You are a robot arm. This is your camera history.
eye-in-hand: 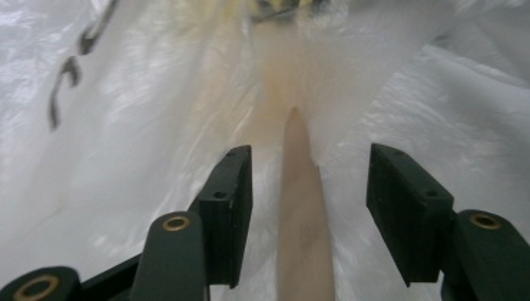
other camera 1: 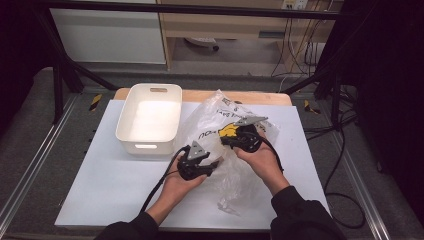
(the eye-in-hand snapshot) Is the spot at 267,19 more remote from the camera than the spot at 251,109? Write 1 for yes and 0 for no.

1

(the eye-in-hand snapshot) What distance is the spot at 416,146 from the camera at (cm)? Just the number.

18.5

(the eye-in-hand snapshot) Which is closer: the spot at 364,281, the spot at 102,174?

spot at 364,281

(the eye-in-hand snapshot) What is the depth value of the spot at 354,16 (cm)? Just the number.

22.6

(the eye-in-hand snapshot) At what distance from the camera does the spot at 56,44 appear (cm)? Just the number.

24.3

